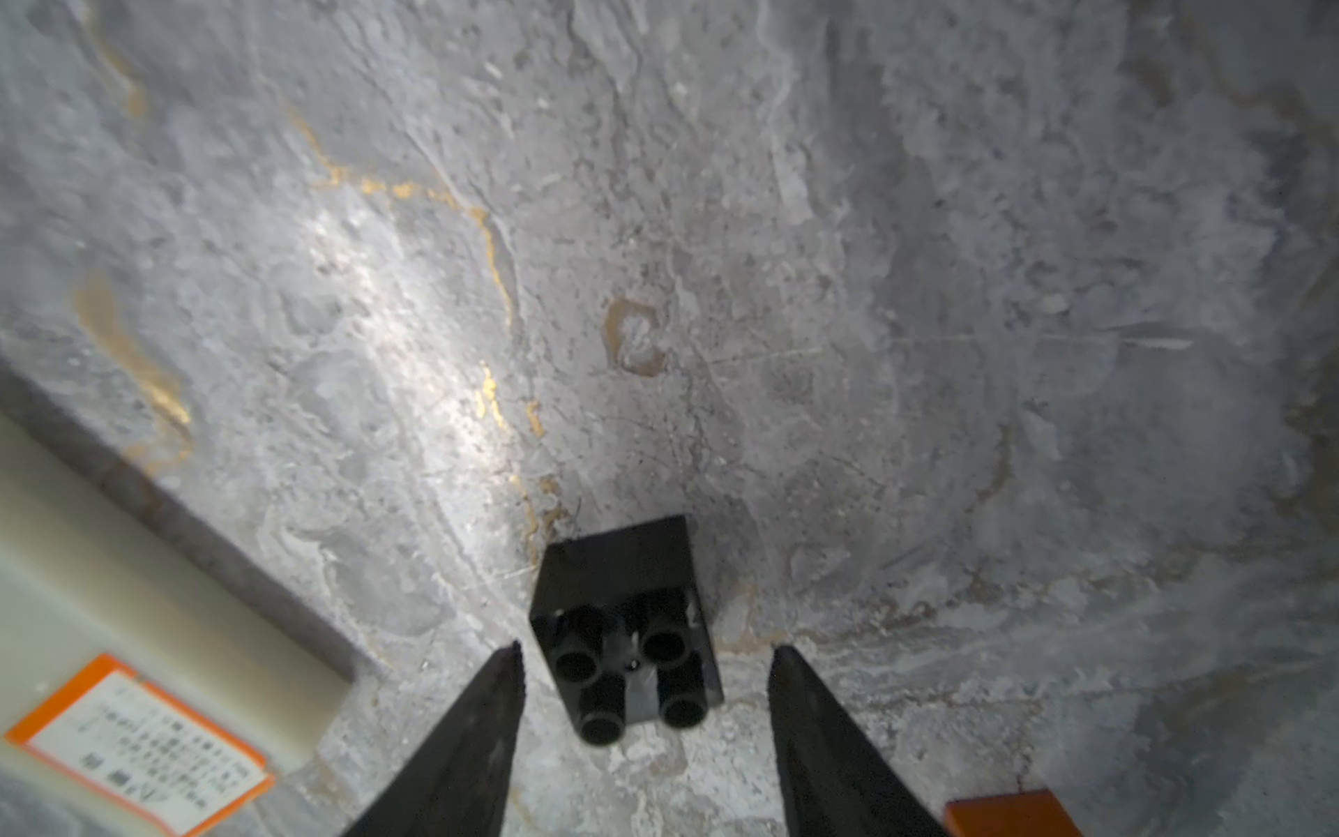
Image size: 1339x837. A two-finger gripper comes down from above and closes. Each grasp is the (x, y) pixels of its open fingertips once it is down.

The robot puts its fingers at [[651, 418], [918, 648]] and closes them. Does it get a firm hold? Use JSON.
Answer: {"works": false, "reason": "misses"}

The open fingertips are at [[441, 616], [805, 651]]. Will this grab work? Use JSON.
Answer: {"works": true}

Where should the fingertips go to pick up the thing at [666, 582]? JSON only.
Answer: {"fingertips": [[513, 654], [755, 598]]}

